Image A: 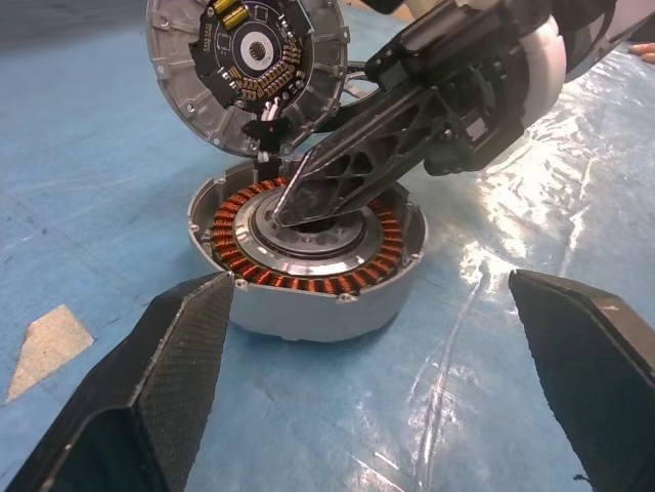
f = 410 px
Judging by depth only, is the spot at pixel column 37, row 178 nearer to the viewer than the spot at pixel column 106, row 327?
Nope
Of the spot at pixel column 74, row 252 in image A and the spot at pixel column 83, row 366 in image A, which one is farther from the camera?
The spot at pixel column 74, row 252 in image A
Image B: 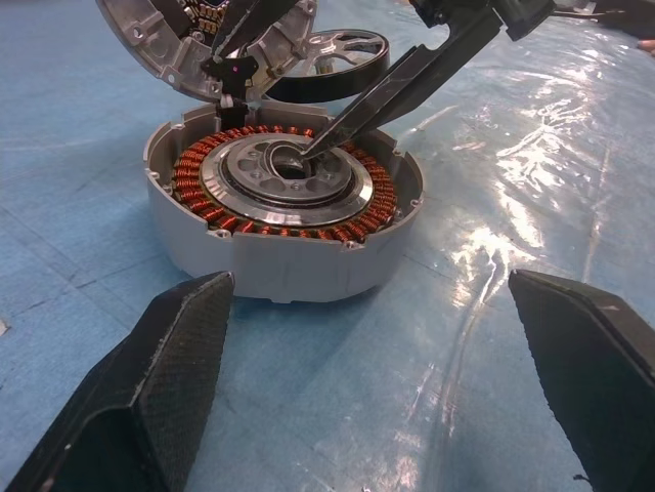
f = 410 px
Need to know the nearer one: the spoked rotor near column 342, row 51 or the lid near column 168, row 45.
The lid
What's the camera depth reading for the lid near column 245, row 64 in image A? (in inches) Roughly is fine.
Approx. 7 inches
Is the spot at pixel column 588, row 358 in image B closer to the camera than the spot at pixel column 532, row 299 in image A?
Yep
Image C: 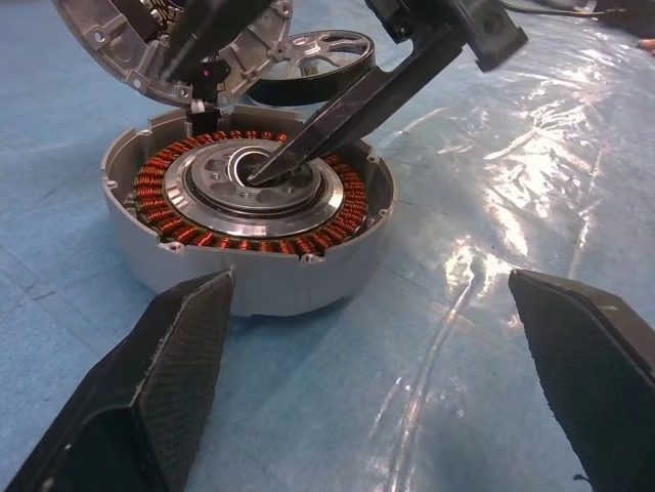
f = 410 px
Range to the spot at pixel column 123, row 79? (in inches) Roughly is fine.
Approx. 5 inches
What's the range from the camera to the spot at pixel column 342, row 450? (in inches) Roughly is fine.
Approx. 4 inches
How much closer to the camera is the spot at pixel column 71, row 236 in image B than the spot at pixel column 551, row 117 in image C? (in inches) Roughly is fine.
6 inches
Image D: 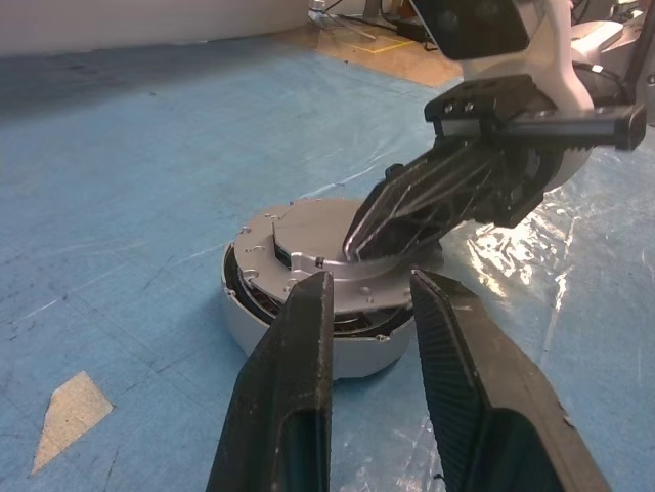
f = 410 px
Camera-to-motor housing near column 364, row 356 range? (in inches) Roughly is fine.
Approx. 6 inches
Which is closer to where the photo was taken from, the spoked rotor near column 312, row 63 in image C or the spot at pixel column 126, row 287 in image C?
The spot at pixel column 126, row 287 in image C
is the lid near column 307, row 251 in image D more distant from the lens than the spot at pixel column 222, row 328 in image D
Nope
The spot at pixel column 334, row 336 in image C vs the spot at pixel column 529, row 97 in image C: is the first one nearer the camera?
Yep
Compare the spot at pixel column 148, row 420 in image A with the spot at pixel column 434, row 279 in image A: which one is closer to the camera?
The spot at pixel column 148, row 420 in image A
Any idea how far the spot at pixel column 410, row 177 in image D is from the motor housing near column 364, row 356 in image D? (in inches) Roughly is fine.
Approx. 3 inches
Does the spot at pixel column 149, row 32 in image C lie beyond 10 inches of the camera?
Nope
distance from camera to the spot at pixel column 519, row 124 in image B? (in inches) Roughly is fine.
Approx. 11 inches
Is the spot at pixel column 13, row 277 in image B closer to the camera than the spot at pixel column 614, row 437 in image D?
Yep
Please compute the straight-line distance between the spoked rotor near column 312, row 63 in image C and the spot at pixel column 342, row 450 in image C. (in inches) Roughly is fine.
Approx. 8 inches
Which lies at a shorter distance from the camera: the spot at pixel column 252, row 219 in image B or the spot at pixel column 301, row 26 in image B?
The spot at pixel column 252, row 219 in image B
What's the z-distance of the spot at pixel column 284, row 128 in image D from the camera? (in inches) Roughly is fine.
Approx. 15 inches
